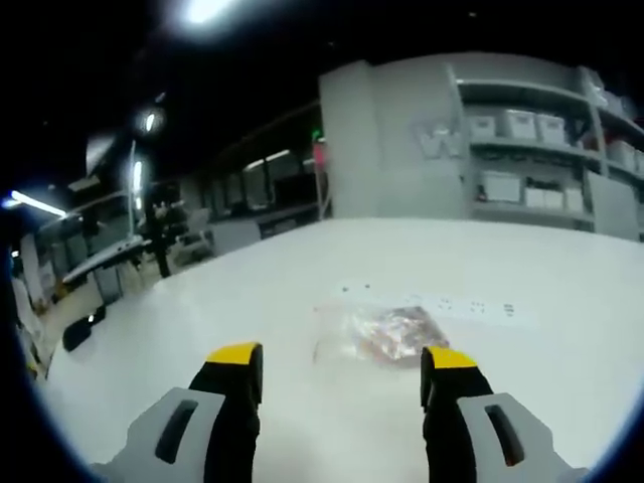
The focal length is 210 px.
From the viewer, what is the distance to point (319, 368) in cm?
18.0

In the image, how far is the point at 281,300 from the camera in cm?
31.9

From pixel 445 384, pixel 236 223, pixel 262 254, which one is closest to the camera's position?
pixel 445 384

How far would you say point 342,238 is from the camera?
0.625m

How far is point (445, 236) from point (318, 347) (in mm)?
463

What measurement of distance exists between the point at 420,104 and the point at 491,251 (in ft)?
8.358

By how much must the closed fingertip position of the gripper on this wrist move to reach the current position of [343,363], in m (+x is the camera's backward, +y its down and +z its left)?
(-0.056, 0.053, 0.003)

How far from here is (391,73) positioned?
78.31 inches

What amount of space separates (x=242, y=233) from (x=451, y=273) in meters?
2.102

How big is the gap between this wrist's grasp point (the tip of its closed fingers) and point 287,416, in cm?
9.1

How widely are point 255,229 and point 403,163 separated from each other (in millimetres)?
1866

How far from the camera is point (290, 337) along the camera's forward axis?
0.753 ft

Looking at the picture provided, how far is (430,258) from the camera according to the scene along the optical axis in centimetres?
40.0

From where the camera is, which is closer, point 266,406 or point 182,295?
point 266,406

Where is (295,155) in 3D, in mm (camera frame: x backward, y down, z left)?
(-3258, -1567, 655)

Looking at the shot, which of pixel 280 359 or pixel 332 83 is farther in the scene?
pixel 332 83

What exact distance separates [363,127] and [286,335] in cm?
271.5

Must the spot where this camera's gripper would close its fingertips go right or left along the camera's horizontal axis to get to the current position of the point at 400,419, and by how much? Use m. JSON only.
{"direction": "right", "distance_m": 0.037}

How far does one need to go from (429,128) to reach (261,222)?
2.220 metres

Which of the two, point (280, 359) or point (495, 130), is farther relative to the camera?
point (495, 130)

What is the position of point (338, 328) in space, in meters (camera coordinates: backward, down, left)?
(-0.238, 0.092, -0.004)

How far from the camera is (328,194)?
277.0 centimetres

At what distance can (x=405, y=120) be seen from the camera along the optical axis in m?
2.180

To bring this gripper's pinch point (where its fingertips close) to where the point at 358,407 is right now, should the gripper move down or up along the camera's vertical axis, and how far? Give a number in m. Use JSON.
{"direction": "down", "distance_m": 0.068}

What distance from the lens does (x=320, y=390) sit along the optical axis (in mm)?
154

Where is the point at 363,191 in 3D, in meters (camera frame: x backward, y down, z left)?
(-2.589, -0.728, -0.362)

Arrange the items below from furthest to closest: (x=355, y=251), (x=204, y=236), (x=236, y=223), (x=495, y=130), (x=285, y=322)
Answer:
1. (x=204, y=236)
2. (x=236, y=223)
3. (x=495, y=130)
4. (x=355, y=251)
5. (x=285, y=322)
